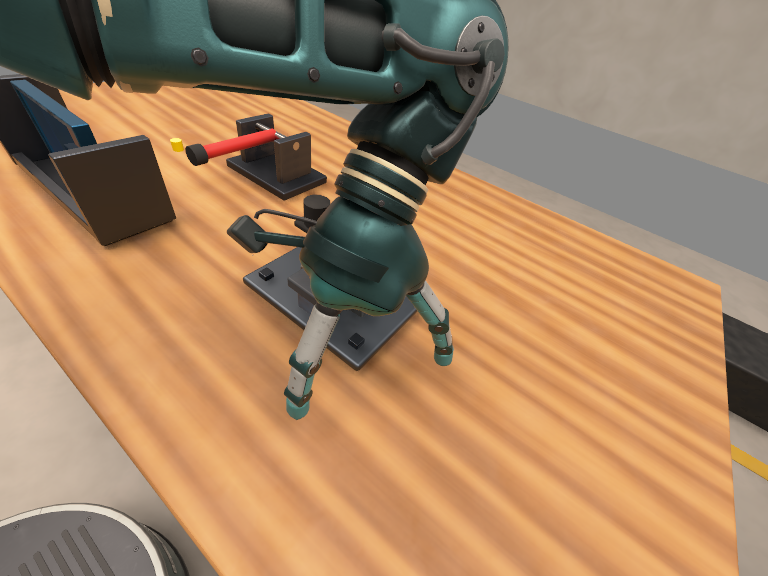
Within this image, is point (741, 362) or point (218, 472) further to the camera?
point (741, 362)

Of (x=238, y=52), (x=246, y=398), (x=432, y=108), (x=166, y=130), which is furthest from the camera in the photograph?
(x=166, y=130)

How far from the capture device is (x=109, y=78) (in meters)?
0.132

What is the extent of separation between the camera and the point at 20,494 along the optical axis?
88.7cm

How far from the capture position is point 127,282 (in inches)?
17.95

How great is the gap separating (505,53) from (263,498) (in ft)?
1.289

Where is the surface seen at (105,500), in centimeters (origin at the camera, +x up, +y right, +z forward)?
(-57.5, -75.4, 90.4)

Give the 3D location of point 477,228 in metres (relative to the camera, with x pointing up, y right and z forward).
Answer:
(0.122, 0.191, 0.683)

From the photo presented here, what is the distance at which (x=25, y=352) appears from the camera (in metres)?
1.158

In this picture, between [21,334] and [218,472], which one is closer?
[218,472]

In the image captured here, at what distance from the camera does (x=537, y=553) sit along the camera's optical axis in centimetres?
30.5

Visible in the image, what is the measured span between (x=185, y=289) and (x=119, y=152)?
198 mm

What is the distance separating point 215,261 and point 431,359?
353 mm

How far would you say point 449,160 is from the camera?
212mm

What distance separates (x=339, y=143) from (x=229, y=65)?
2.632ft

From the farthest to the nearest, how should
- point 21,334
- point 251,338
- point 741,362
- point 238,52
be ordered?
point 741,362 > point 21,334 > point 251,338 > point 238,52

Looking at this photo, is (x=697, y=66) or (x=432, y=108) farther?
(x=697, y=66)

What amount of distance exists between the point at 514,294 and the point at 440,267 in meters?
0.130

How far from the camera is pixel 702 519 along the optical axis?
34.7 centimetres

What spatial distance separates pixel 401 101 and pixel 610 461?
43.1 cm

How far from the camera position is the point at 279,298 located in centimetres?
45.7

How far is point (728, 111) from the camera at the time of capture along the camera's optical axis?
11.734ft

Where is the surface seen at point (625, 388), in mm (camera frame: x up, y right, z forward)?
(-136, 327, 452)
